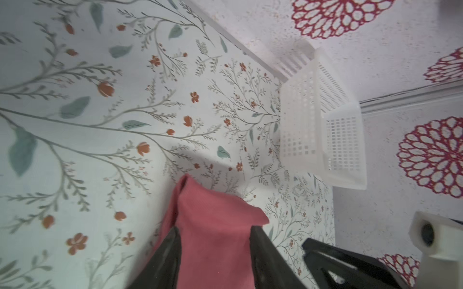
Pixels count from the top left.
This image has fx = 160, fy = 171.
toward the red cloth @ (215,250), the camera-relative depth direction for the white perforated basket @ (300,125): closer
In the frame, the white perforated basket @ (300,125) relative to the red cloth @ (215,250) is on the right.
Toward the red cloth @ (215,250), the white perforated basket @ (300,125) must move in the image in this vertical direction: down.
